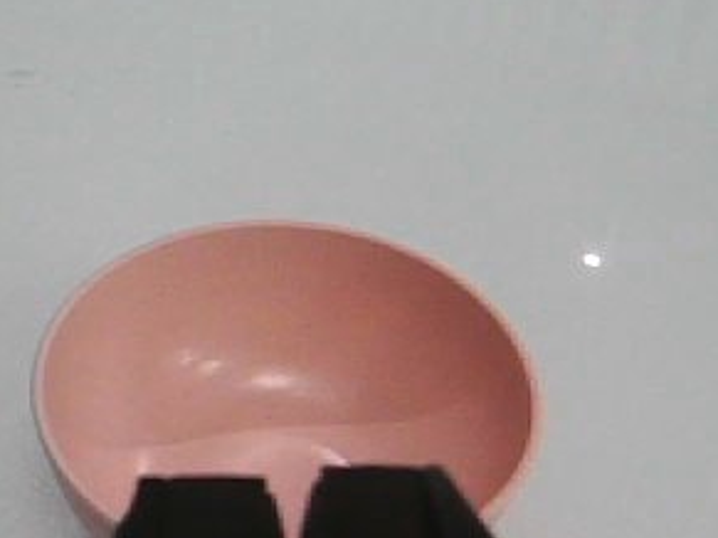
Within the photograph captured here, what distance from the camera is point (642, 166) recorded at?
1.786 feet

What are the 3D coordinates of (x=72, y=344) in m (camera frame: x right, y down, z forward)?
(-0.081, 0.022, 0.342)

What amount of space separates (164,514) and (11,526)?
0.27 metres

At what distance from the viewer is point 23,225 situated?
0.47 meters

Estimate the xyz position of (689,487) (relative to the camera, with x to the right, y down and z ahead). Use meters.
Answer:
(0.104, 0.069, 0.400)

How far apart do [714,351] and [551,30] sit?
0.24m

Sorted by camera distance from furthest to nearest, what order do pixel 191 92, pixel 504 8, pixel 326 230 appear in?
pixel 504 8
pixel 191 92
pixel 326 230

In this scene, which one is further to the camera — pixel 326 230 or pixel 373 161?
pixel 373 161

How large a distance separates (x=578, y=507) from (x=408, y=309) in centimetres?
8.0

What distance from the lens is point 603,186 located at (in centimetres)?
53.1

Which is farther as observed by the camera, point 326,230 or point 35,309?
point 35,309

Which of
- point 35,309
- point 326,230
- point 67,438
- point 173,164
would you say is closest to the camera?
point 67,438

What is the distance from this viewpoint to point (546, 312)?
1.509 feet

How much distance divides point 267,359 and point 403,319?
0.151ft

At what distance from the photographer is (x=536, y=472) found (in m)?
0.40

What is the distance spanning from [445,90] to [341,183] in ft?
0.33

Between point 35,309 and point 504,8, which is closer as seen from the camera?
point 35,309

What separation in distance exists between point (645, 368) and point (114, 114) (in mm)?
251

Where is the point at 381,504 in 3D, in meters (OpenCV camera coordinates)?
(0.002, 0.021, 0.108)

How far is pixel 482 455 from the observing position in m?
0.35

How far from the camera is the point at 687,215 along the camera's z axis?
1.704 feet

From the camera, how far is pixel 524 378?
1.141 ft

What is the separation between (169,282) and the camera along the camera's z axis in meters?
0.37
